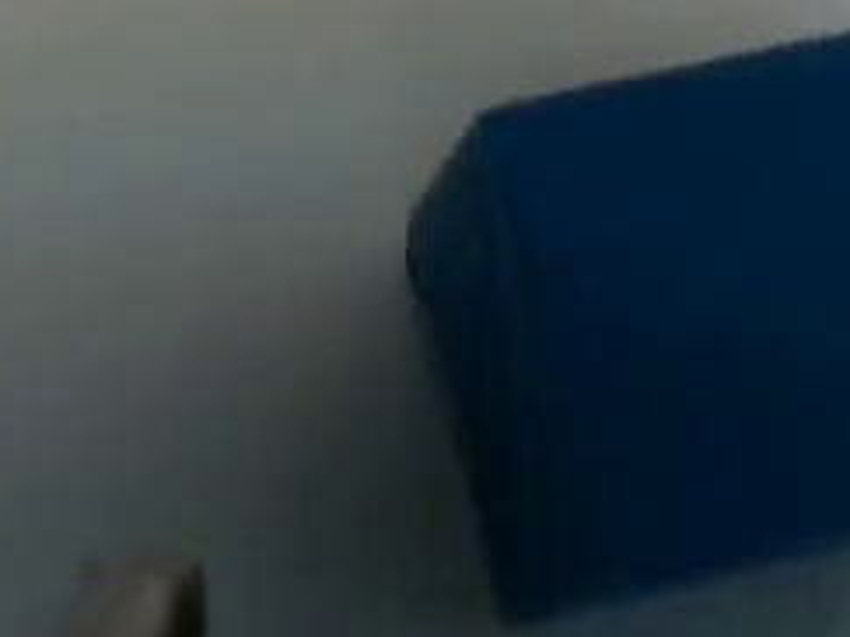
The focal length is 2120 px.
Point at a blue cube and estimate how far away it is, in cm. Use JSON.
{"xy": [732, 327], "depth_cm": 20.3}
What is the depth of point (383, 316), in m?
0.260
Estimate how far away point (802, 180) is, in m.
0.208
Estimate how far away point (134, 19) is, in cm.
26.8
